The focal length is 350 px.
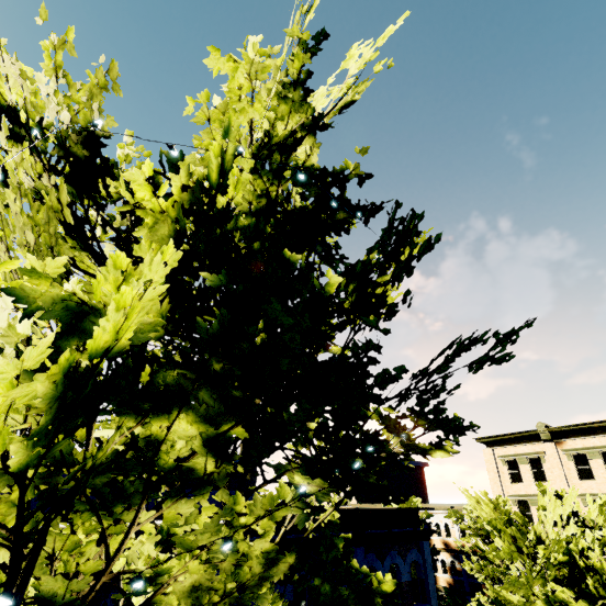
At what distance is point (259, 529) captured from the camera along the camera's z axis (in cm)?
264

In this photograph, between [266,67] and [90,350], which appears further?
[266,67]

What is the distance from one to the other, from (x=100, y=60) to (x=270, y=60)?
6.98ft

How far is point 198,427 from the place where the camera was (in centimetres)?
229

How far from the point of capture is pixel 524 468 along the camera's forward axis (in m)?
28.5

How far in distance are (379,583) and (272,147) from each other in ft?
19.4

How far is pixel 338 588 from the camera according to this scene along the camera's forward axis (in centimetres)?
443

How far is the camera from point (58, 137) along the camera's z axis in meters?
4.21

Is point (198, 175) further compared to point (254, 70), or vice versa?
point (254, 70)

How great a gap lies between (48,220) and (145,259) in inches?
51.3

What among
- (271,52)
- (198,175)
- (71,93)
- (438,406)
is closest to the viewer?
(198,175)

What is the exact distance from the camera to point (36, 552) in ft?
6.71

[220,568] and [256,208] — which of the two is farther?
[256,208]

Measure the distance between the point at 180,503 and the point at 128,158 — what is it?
6.31m

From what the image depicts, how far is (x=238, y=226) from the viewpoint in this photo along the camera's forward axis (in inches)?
155

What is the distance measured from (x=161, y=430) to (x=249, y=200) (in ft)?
12.3

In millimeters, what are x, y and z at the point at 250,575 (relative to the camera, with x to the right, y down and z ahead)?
(-415, 2164, 2717)

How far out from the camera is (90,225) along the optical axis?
177 inches

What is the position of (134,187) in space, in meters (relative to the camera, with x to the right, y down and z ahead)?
(-1.08, -0.74, 2.26)

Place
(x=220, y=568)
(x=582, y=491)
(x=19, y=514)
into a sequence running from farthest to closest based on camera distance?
(x=582, y=491) → (x=220, y=568) → (x=19, y=514)

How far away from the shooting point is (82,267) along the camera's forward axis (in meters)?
5.17

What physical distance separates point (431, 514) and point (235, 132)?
3624 centimetres

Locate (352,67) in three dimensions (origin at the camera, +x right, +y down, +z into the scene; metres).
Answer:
(0.81, -3.85, 5.89)
